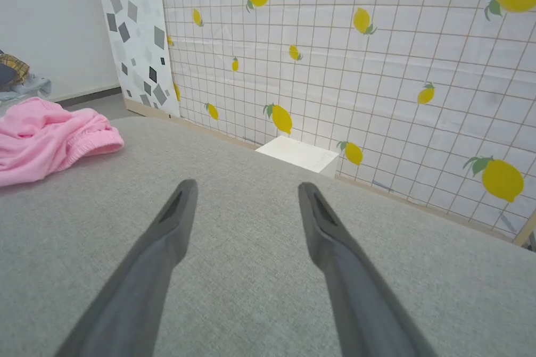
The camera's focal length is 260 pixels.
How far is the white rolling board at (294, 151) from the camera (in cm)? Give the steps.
Physical size ~ 22.9 cm
Endpoints: (267, 143), (336, 165)
Apparent size = sqrt((336 - 267)**2 + (165 - 143)**2) = 72 px
Distance from the camera = focal length * physical size / apparent size = 260 * 22.9 / 72 = 82.7 cm
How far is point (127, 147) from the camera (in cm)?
37.8
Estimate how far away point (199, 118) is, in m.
1.197
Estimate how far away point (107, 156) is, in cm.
35.2
